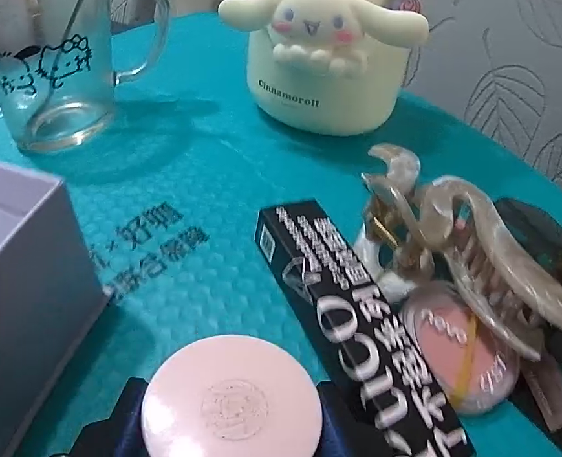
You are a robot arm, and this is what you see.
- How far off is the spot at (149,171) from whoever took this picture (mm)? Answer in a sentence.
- The spot at (149,171) has a depth from the camera of 199 millimetres.
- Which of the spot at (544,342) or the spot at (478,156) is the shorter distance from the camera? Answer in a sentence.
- Between the spot at (544,342) and the spot at (478,156), the lens is nearest to the spot at (544,342).
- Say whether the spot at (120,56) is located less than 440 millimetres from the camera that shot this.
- yes
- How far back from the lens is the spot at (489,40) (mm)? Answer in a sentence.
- The distance between the lens and the spot at (489,40) is 328 millimetres.
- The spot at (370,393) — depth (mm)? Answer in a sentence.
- The distance between the lens and the spot at (370,393) is 107 millimetres.
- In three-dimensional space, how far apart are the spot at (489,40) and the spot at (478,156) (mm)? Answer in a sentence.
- The distance separating the spot at (489,40) and the spot at (478,156) is roughly 177 millimetres.
